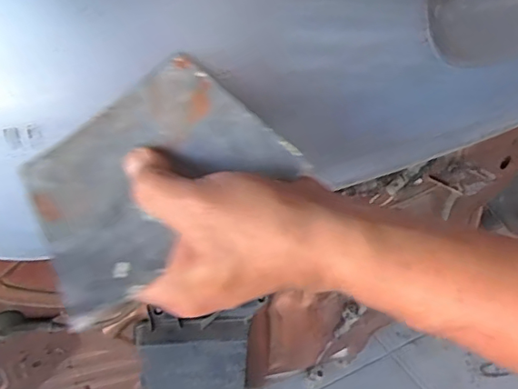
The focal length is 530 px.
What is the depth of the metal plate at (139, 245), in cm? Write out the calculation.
Opposite edges: (69, 323), (301, 153)
True size ≈ 15.9 cm
Size in the image = sqrt((301 - 69)^2 + (323 - 153)^2) = 288 px
Depth = focal length * true size / size in the image = 530 * 15.9 / 288 = 29.3 cm
